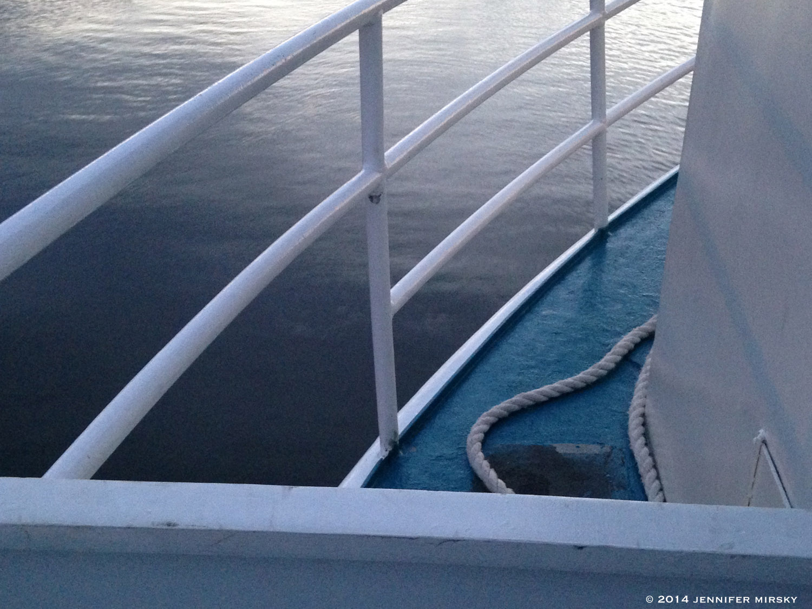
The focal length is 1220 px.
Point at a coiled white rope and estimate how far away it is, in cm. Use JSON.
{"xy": [568, 388], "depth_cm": 303.9}
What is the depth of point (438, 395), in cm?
307.5
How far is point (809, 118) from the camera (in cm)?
187.6
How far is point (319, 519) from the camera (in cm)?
162.3
